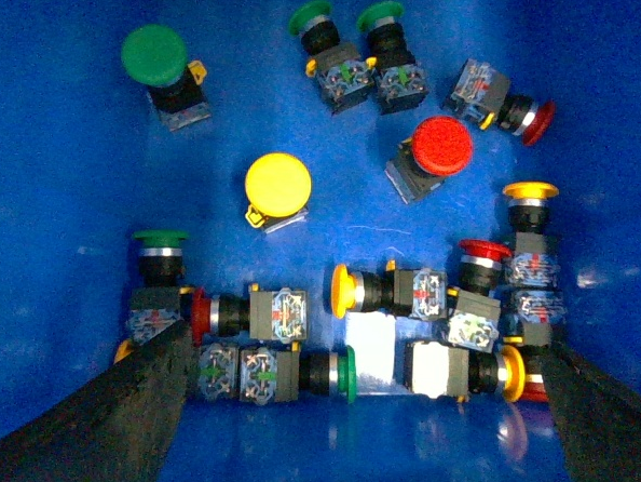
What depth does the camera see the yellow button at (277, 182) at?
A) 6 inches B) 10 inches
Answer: B
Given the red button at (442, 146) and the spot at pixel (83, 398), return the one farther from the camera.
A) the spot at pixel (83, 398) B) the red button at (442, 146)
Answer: B
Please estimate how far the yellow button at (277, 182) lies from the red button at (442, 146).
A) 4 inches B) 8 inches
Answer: A
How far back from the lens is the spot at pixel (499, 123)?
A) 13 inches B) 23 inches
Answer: A
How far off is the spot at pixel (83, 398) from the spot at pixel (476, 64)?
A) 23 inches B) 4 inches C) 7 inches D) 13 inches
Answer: D
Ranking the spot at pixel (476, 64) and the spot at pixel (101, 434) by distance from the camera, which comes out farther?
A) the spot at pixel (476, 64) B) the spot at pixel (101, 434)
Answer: A
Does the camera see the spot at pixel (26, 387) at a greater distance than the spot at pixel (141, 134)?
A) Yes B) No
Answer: B
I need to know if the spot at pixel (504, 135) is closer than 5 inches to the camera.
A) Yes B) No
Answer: B
